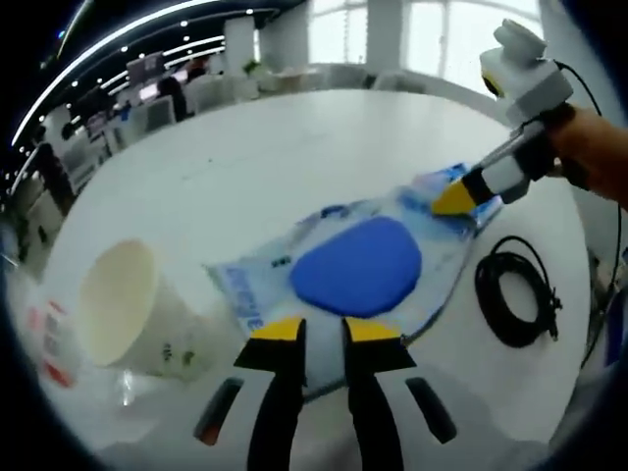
Query: If I'm looking through this camera, how far away is the tissue pack near [253, 285]?
Result: 14.2cm
Query: If I'm looking through this camera, how far away is the surface at [406, 174]?
Result: 26.8cm
Query: If I'm looking through this camera, how far away is the surface at [259, 180]?
Result: 25.4cm
Query: If I'm looking through this camera, how far away is the surface at [169, 131]?
Result: 54.3cm
Query: If I'm looking through this camera, how far away is the surface at [312, 114]?
Result: 49.4cm
